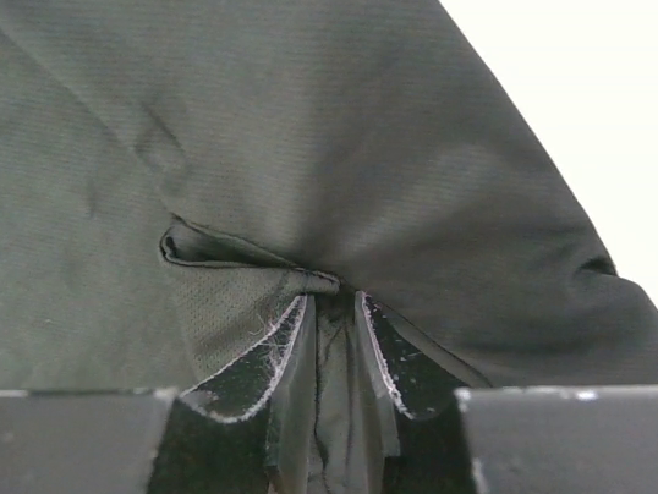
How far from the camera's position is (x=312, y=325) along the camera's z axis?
142mm

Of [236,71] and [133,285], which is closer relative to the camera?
[236,71]

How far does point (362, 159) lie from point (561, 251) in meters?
0.06

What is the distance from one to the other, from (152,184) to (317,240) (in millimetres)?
53

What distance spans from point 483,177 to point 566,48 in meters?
0.04

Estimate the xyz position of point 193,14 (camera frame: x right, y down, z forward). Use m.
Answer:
(-0.036, -0.061, 0.126)

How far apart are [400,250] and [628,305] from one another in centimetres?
6.6

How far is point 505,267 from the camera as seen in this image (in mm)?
134

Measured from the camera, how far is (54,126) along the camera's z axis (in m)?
0.15

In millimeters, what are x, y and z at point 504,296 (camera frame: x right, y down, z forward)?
(51, 14, 137)

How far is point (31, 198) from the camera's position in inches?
6.19

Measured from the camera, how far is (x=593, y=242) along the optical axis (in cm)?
13.0

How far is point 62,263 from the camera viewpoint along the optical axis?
16.3 centimetres

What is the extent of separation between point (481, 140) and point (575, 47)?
0.03 m

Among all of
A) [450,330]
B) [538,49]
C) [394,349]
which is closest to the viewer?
[394,349]

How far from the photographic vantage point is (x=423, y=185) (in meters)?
0.13

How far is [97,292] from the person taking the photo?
16.6 cm

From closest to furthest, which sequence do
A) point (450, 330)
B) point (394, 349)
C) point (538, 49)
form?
point (394, 349) < point (538, 49) < point (450, 330)

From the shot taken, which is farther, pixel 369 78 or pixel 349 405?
pixel 349 405

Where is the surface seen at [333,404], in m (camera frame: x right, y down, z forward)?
(0.002, 0.052, 0.160)

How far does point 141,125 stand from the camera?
0.457ft

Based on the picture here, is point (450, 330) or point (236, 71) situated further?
point (450, 330)
